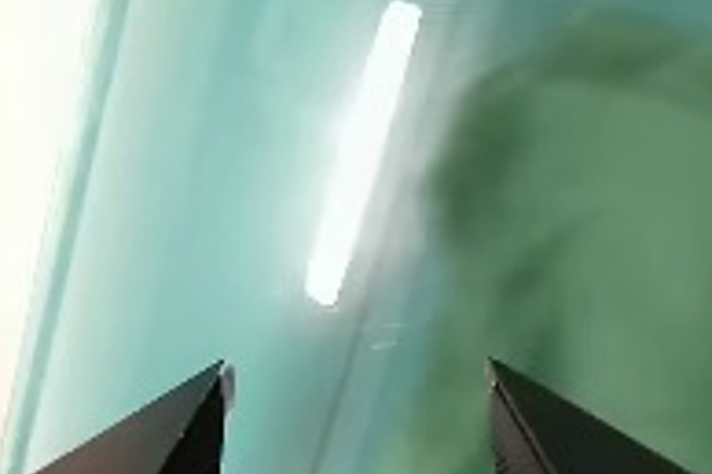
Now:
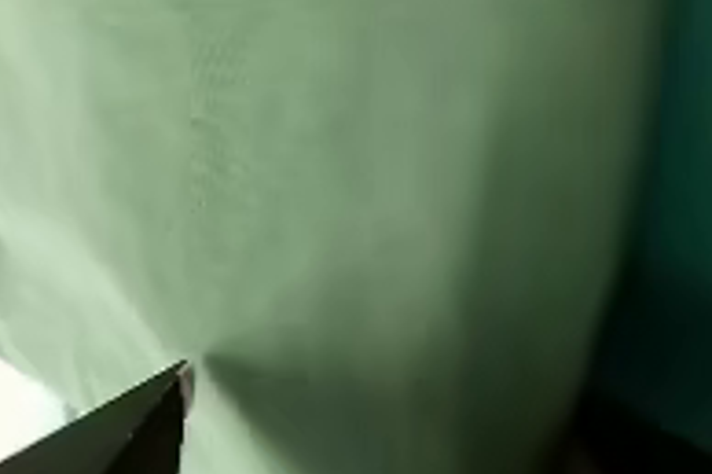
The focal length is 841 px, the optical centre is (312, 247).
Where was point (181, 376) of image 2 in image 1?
on the gripper
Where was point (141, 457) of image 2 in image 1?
on the gripper
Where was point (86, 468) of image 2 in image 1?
on the gripper
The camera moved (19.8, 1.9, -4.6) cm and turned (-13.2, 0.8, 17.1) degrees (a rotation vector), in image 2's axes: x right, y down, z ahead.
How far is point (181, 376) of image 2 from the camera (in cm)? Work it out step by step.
Match in image 1: it moves with the camera, so can't triangulate
Estimated depth ≈ 16.1 cm
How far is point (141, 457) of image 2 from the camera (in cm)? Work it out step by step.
Match in image 1: it moves with the camera, so can't triangulate
Estimated depth ≈ 14.0 cm
